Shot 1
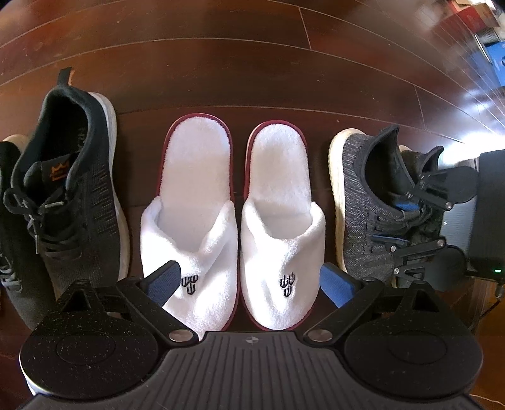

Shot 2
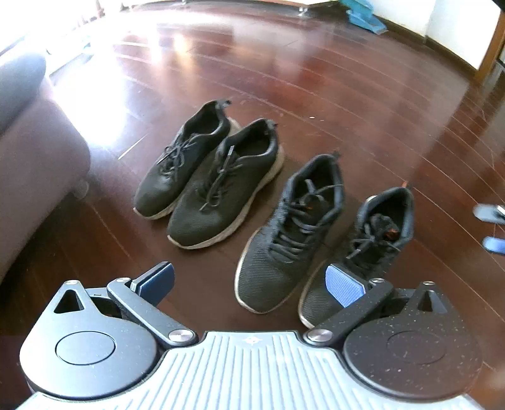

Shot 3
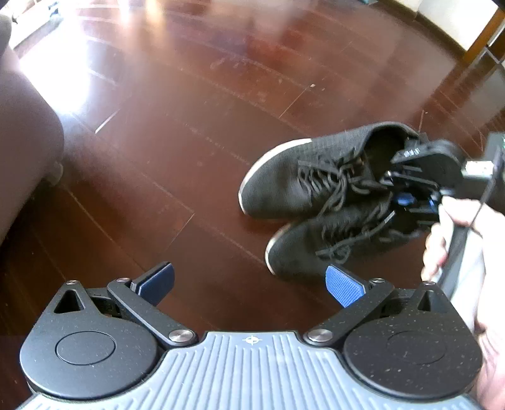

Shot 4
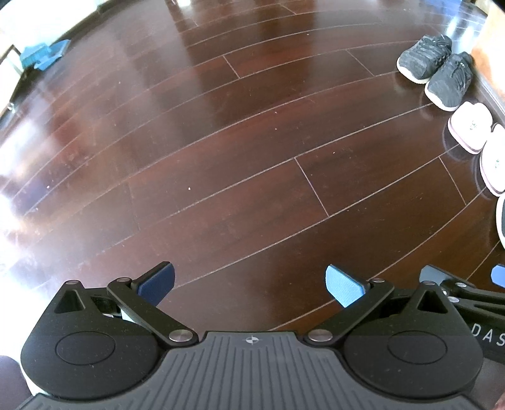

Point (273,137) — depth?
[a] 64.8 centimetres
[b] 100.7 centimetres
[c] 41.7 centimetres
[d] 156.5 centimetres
[c] 41.7 centimetres
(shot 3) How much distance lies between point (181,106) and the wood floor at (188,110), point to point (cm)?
2.0 centimetres.
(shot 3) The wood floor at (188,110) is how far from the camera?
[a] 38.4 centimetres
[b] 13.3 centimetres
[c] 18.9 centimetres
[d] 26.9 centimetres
[a] 38.4 centimetres
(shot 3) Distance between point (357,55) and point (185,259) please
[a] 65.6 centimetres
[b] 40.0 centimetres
[a] 65.6 centimetres
